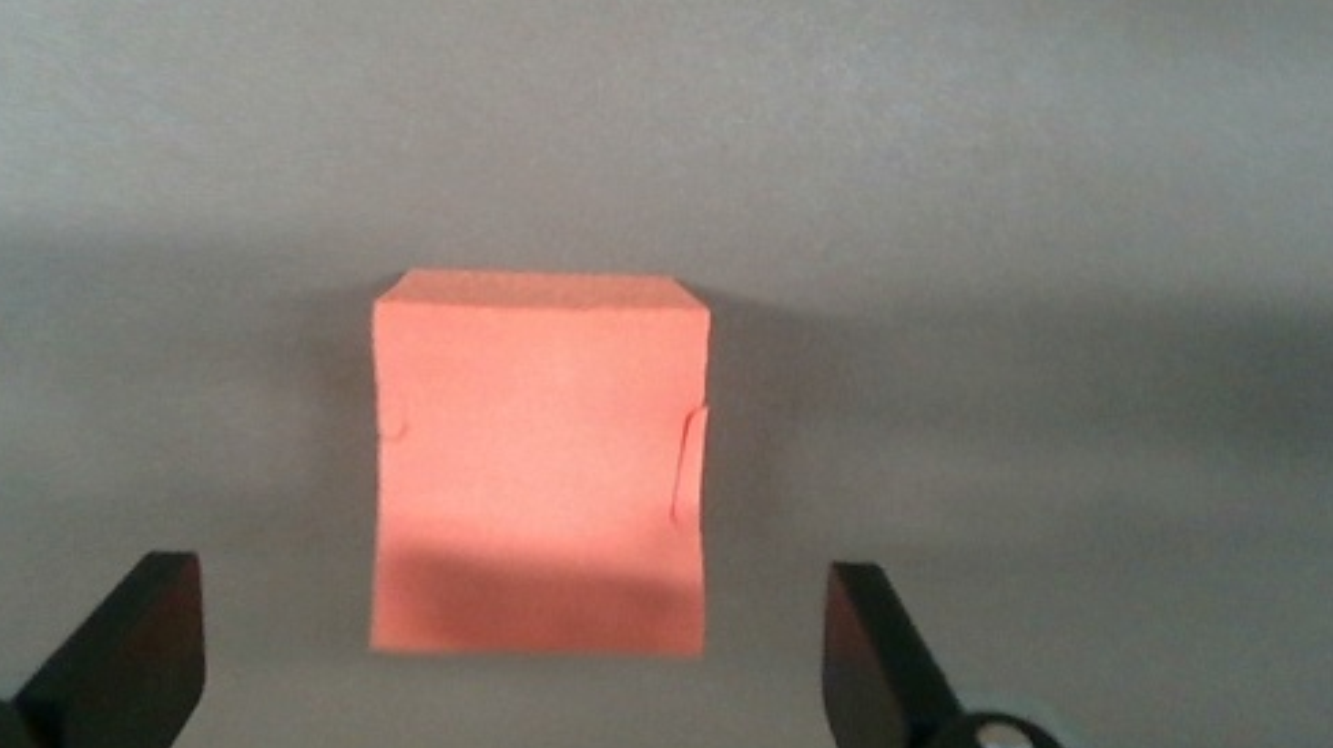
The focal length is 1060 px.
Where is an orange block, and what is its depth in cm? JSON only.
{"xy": [539, 462], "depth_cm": 18.2}
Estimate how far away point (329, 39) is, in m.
0.236
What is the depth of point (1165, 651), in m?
0.246
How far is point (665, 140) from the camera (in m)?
0.239
